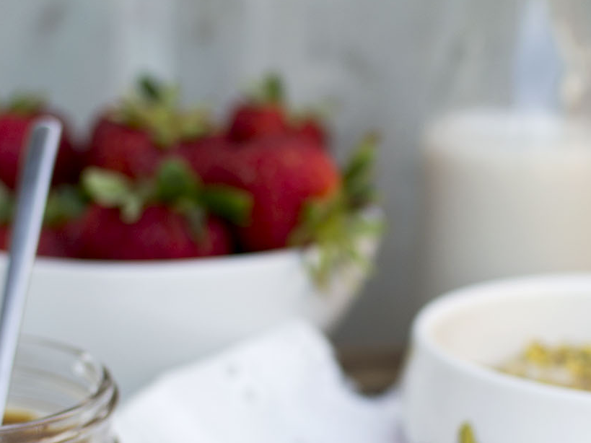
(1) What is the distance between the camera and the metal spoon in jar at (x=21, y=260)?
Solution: About 0.544 m.
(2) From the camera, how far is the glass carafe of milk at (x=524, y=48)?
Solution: About 0.771 m.
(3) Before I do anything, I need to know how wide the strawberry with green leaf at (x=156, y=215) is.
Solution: About 0.035 m.
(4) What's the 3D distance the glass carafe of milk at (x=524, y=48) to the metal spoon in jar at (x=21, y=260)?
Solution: About 0.294 m.
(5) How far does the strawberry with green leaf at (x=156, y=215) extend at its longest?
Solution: About 0.061 m.
